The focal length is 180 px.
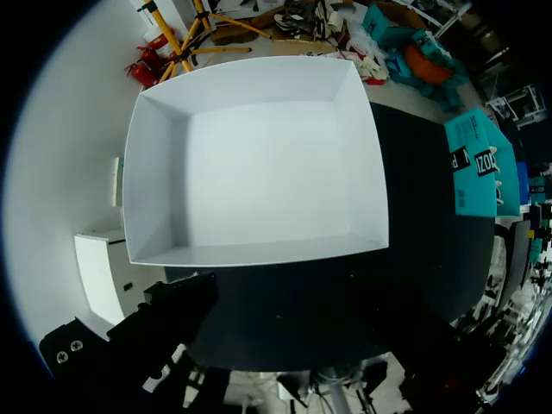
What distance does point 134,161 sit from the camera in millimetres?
219

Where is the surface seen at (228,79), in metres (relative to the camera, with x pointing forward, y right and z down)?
(0.242, -0.088, -0.225)

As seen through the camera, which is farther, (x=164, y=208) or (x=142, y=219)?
(x=164, y=208)

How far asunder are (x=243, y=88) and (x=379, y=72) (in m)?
1.425

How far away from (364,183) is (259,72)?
0.249 meters

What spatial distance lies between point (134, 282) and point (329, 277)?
89.7cm

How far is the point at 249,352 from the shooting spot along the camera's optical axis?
347mm

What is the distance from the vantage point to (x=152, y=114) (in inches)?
9.84

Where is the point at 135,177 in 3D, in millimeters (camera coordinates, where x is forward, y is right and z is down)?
(226, -238, -57)

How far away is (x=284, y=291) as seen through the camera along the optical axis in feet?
1.128

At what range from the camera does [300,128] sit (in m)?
0.339

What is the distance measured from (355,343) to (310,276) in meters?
0.249

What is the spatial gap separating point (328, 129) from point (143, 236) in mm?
402

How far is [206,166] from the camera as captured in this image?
0.339 m

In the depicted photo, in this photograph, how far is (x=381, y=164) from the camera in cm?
20.2

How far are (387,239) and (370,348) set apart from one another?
383mm

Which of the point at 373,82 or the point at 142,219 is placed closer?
the point at 142,219

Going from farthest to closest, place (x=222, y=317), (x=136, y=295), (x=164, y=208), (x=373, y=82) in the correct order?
1. (x=373, y=82)
2. (x=136, y=295)
3. (x=222, y=317)
4. (x=164, y=208)

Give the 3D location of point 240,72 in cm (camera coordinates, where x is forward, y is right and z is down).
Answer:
(22.6, -6.5, -22.6)

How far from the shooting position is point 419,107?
1.110m

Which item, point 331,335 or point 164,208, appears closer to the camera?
point 164,208

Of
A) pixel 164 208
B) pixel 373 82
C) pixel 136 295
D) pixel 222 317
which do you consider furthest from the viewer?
pixel 373 82

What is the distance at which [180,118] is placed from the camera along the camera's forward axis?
33.5 cm
